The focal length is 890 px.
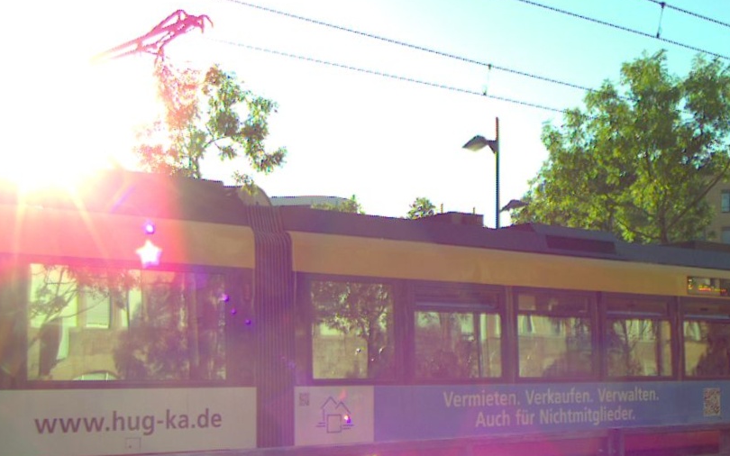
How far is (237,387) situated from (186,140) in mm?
7824

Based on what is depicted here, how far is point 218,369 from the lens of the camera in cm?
944

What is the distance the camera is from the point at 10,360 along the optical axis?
8.17 m

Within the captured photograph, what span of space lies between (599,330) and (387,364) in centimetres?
369

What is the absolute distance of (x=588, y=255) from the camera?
13.3 meters

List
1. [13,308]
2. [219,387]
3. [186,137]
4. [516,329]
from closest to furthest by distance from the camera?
[13,308], [219,387], [516,329], [186,137]

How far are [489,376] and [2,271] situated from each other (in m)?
6.44

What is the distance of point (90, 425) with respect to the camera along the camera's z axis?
846 centimetres

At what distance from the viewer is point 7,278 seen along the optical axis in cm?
828

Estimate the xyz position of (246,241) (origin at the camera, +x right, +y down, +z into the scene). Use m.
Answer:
(-1.33, 0.14, 9.88)

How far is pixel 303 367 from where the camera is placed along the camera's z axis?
10106 millimetres

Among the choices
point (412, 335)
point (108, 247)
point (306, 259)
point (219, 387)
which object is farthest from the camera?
point (412, 335)

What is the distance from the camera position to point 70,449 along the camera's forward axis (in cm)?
834

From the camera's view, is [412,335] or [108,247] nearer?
[108,247]

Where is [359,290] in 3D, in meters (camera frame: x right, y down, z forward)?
(-0.10, 0.94, 13.75)

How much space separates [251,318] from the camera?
9.88 meters

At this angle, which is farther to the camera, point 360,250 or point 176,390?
point 360,250

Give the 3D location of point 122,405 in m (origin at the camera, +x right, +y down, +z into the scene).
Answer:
(-2.47, 1.73, 8.72)

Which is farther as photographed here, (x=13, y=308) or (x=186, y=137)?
(x=186, y=137)

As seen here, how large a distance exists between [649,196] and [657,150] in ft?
4.43

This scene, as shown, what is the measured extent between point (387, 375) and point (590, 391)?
369 cm

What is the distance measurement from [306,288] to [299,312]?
0.27 m

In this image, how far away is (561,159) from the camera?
22.7 meters
